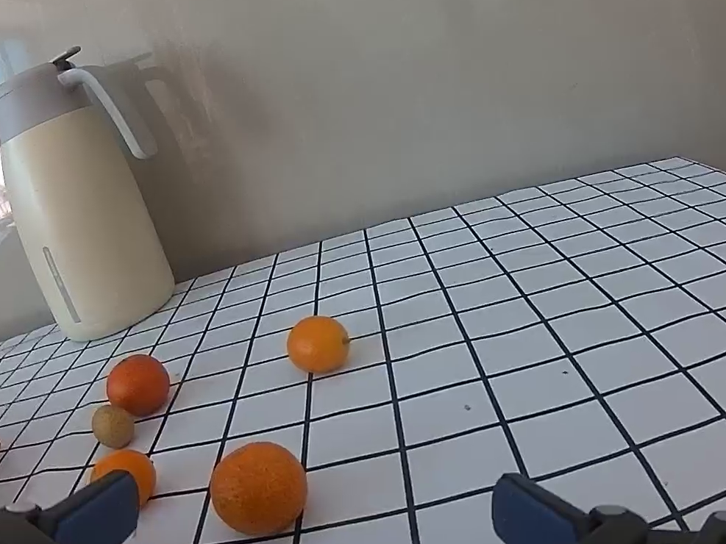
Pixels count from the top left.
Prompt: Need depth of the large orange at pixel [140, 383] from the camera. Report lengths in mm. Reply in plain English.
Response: 330 millimeters or so.

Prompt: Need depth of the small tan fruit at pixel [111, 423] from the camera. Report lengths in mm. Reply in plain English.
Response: 306 millimeters or so.

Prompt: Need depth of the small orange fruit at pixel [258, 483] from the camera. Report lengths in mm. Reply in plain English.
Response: 208 millimeters or so.

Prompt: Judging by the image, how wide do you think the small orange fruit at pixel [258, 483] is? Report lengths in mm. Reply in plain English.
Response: I'd say 39 millimeters.

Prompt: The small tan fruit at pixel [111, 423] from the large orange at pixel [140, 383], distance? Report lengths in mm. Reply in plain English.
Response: Straight line: 35 millimeters.

